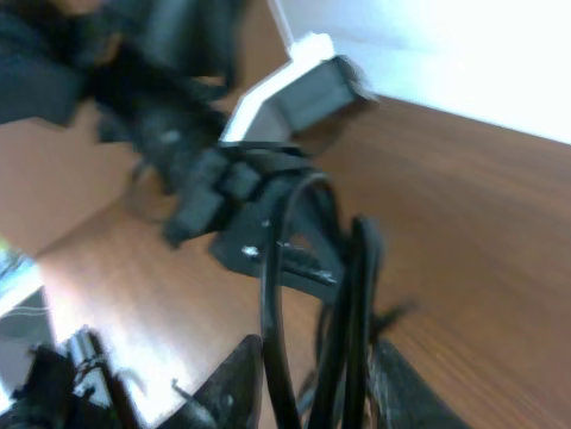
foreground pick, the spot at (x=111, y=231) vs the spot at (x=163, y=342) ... spot at (x=163, y=342)
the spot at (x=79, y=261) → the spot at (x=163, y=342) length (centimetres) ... 35.1
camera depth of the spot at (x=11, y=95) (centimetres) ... 21.3
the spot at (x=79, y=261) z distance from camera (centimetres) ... 82.9
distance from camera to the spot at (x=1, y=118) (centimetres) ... 21.8
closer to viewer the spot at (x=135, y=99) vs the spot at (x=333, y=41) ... spot at (x=135, y=99)
